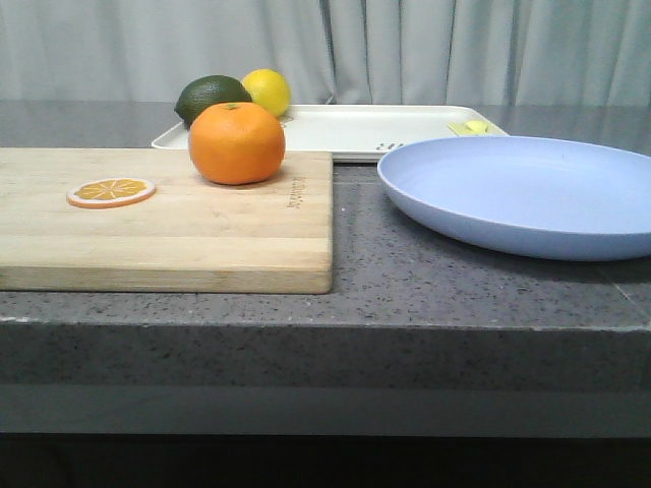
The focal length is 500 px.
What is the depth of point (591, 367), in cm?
25.1
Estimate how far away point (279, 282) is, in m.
0.264
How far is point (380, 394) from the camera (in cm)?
28.5
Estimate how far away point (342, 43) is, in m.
0.789
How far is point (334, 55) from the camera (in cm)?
80.4
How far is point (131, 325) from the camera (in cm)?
24.6
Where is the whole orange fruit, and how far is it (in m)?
(231, 143), 0.356 m
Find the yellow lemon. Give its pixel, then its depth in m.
(268, 88), 0.641 m
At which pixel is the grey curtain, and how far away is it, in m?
(52, 51), 0.804 m
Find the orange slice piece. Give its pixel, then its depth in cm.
(99, 193), 35.8 cm
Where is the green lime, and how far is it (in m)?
(201, 93), 0.585 m
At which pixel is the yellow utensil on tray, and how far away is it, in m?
(471, 127), 0.604 m
